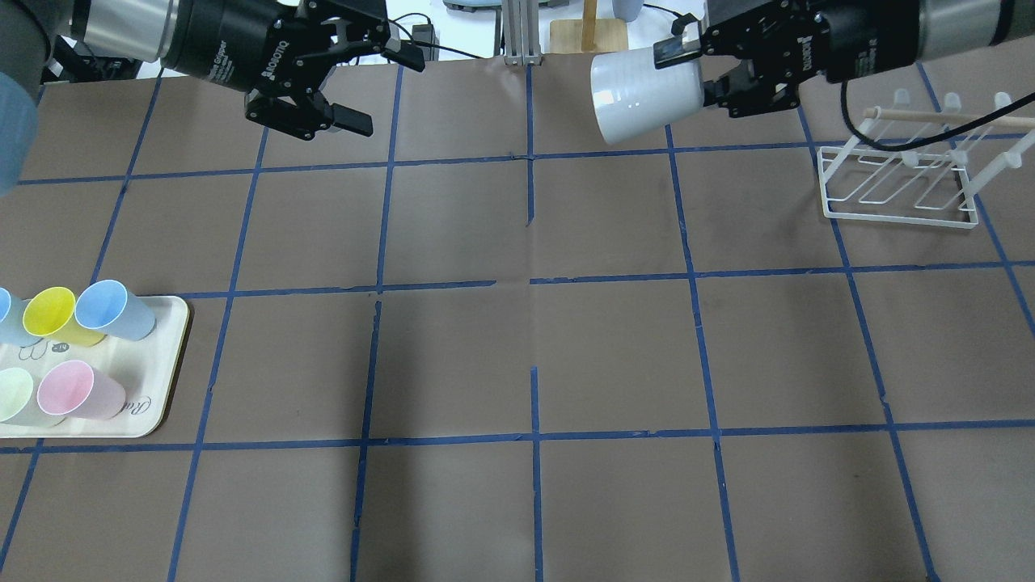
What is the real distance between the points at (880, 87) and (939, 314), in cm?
42.9
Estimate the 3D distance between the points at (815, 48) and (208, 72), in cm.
44.5
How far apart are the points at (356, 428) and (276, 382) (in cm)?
14.5
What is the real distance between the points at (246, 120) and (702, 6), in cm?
96.5
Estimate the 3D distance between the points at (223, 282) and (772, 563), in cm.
89.4
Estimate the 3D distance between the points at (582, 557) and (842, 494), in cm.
35.1
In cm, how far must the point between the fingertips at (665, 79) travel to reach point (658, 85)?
3.3
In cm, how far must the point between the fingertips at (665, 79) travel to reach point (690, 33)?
5.2
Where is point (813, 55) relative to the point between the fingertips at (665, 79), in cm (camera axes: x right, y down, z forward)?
10.3, -0.1, -4.8
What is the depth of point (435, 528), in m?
0.744
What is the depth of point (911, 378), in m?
0.794
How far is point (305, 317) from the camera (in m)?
0.878
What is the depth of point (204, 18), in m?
0.365
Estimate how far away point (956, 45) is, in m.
0.394
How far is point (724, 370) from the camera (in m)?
0.809
